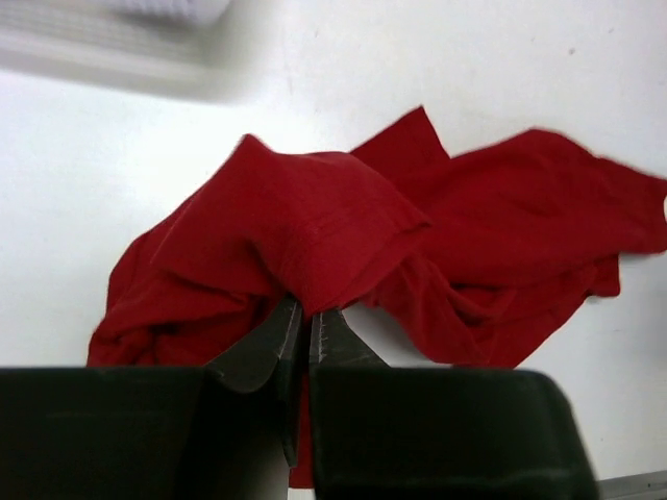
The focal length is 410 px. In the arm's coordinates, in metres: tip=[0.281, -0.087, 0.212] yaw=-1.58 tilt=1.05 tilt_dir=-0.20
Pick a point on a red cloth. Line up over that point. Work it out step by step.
Red cloth: at (534, 218)
Going straight down, the gripper lands at: (244, 304)
Error right in the picture: about 0.282 m
Error up in the picture: about 0.088 m
Picture right, in the arm's axes = (cos(yaw), sin(yaw)) = (cos(-1.58), sin(-1.58)) = (-0.009, -1.000)
Picture up, in the arm's axes = (-sin(yaw), cos(yaw)) = (1.000, -0.009)
Move = error right * picture right + error up * picture up = 0.282 * (-0.009, -1.000) + 0.088 * (1.000, -0.009) = (0.085, -0.283) m
New position = tip + move = (0.281, -0.087) + (0.085, -0.283) = (0.366, -0.370) m
Length of the move = sqrt(0.085^2 + (-0.283)^2) = 0.295 m
Lined up before the move (within 0.02 m)? 0.295 >= 0.02, so no
